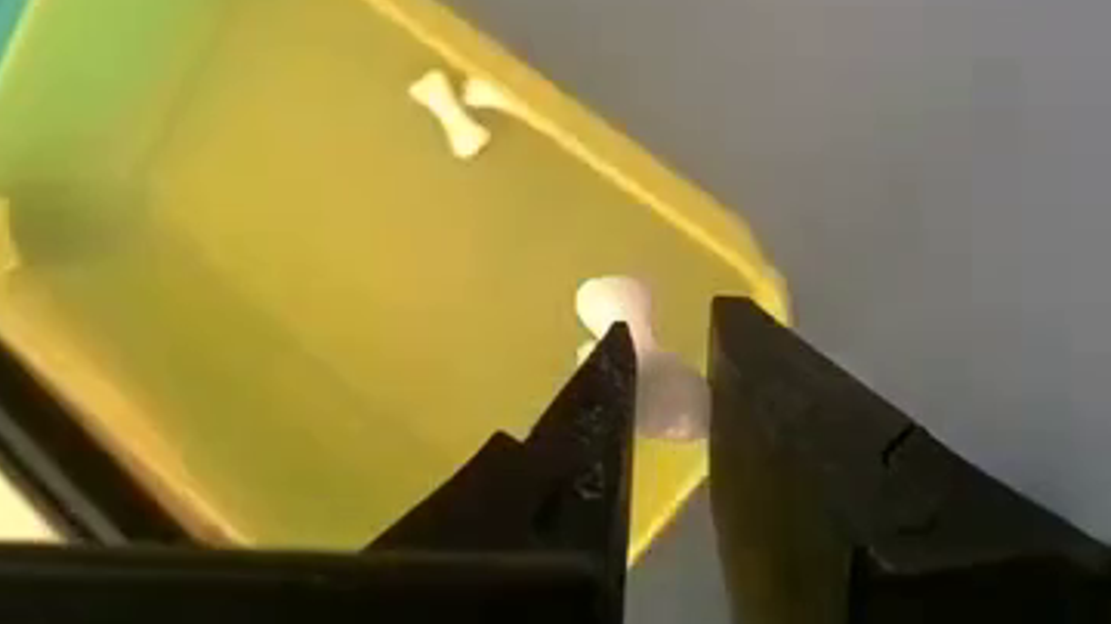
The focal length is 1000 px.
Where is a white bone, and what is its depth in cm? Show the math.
Location: (427, 91)
Edges: (421, 77), (477, 150)
Apparent span = √((477 − 421)² + (150 − 77)²) = 92 px
Actual span ≈ 2.5 cm
Distance from the camera = focal length × actual span / apparent span = 1000 × 2.5 / 92 = 27.2 cm
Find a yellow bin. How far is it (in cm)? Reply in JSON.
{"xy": [285, 202], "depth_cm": 29.2}
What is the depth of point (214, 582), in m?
0.035
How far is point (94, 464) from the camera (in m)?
0.307
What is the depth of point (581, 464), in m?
0.068
